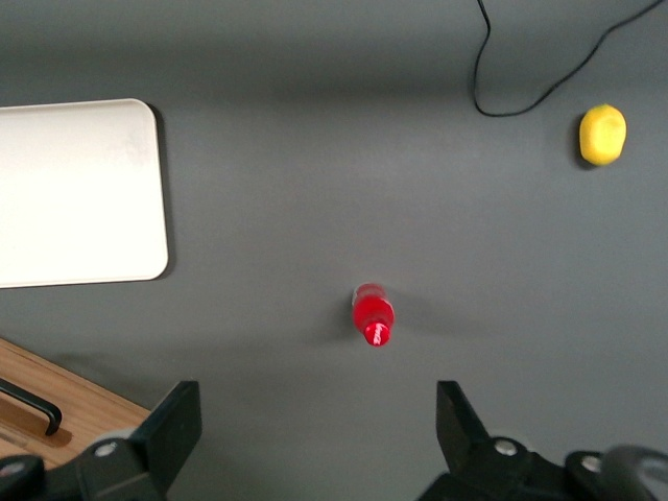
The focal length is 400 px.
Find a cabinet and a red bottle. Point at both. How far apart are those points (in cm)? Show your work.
Cabinet: at (68, 416), depth ≈ 53.9 cm
Red bottle: at (373, 316), depth ≈ 44.9 cm
Gap in the image plane ≈ 43.2 cm
Depth gap = 53.9 − 44.9 = 9.0 cm
Total distance = √(gap in the image plane² + depth gap²) = √(43.2² + 9.0²) = 44.1 cm
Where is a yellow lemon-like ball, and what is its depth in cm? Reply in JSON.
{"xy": [602, 135], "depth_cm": 55.2}
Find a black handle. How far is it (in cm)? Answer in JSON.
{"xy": [32, 402], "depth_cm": 49.6}
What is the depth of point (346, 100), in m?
0.588
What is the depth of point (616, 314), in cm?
61.0
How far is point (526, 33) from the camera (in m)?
0.577
